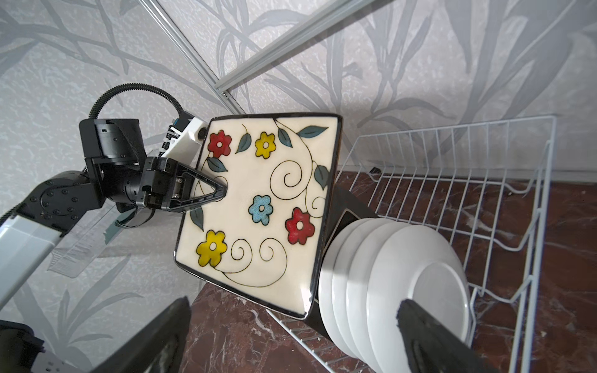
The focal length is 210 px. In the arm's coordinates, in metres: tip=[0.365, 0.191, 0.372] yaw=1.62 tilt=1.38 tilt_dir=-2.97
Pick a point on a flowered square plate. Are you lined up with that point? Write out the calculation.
Flowered square plate: pixel (249, 244)
Where the gripper would land, going straight down: below the picture
Error right in the picture ~ -0.103 m
Error up in the picture ~ 0.119 m
Picture right, in the arm's axes = (cos(yaw), sin(yaw)) = (cos(1.62), sin(1.62)) = (-0.049, 0.999)
Picture up, in the arm's axes = (-sin(yaw), cos(yaw)) = (-0.999, -0.049)
Move = error right * picture right + error up * picture up = -0.103 * (-0.049, 0.999) + 0.119 * (-0.999, -0.049) = (-0.114, -0.109) m
New position = tip + move = (0.365, 0.191) + (-0.114, -0.109) = (0.251, 0.082) m
Distance to move = sqrt((-0.114)**2 + (-0.109)**2) = 0.158 m
Lined up (within 0.02 m)? 0.158 >= 0.02, so no
